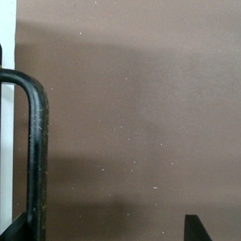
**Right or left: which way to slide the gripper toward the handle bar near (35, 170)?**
left

